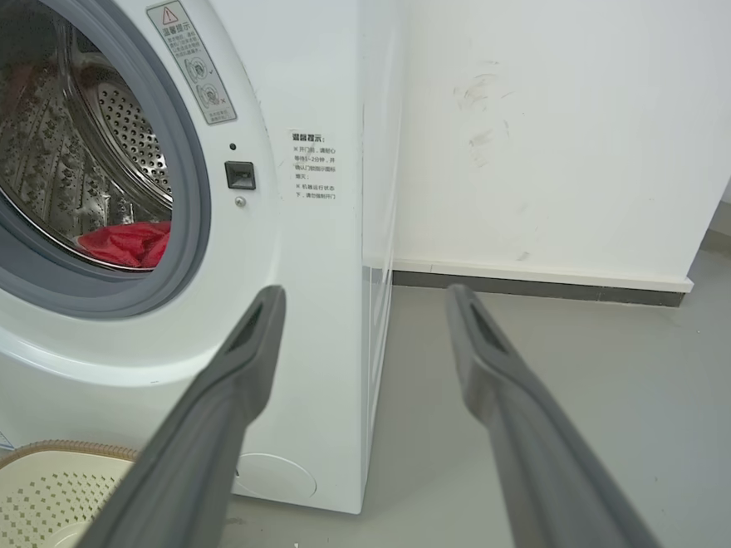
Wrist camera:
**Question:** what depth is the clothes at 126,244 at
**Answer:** 50.5 centimeters

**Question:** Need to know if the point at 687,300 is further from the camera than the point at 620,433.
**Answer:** yes

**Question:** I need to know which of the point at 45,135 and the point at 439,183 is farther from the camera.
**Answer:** the point at 439,183

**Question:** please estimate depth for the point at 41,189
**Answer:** 61.5 centimeters

